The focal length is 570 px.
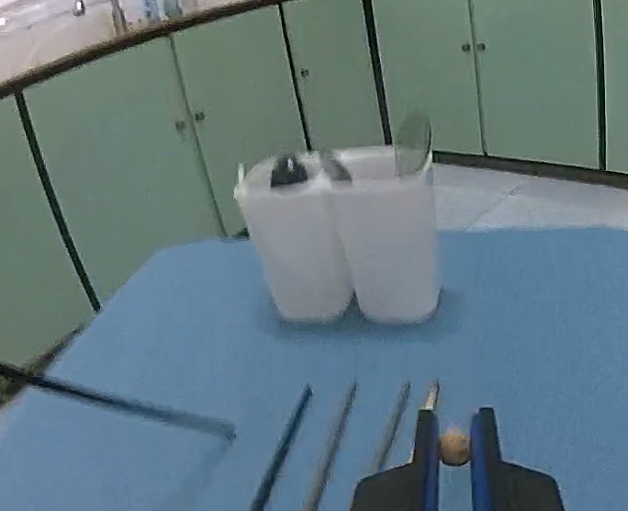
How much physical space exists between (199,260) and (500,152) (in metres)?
1.64

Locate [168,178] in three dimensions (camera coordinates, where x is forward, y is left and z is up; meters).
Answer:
(1.717, 0.462, 0.237)

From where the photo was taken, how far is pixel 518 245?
520mm

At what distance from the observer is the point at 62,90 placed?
1.43 metres

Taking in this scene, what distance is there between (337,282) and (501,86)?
167.1cm

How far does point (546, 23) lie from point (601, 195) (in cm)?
61.2

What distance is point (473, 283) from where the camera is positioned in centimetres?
48.4

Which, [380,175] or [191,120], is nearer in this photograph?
[380,175]

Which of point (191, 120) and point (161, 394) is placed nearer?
point (161, 394)

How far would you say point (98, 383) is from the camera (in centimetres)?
48.8

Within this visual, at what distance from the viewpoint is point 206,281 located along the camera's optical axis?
609mm

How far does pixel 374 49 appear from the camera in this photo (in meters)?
2.23

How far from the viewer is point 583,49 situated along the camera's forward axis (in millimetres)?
1579

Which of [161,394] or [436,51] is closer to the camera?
[161,394]

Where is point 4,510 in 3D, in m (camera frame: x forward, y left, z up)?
(0.367, 0.260, -0.190)

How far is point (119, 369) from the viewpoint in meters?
0.50

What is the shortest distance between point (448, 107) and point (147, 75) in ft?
3.77

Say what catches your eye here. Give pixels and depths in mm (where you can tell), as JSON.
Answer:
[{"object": "wooden chopstick", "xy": [453, 445], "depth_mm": 122}, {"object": "dark chopstick", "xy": [111, 401]}]
